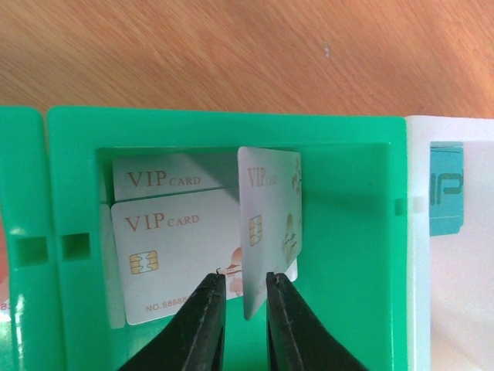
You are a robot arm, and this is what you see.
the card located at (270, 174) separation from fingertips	4.2 centimeters
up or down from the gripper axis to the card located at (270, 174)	up
